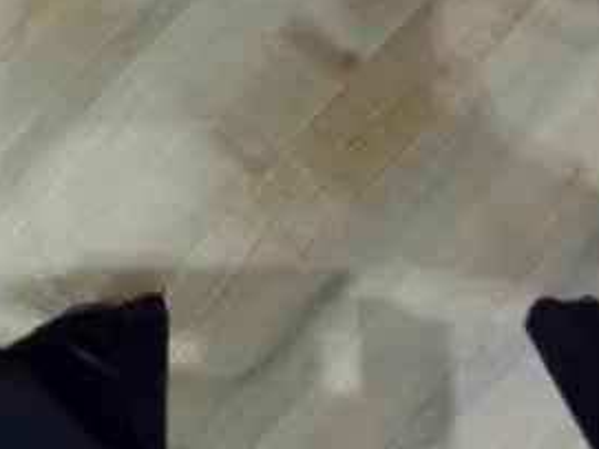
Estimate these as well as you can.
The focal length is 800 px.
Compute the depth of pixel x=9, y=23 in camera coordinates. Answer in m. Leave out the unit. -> 0.414
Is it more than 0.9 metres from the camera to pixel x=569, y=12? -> No.
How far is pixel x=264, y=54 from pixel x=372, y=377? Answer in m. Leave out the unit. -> 0.177
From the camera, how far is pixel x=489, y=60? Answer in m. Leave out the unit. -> 0.452
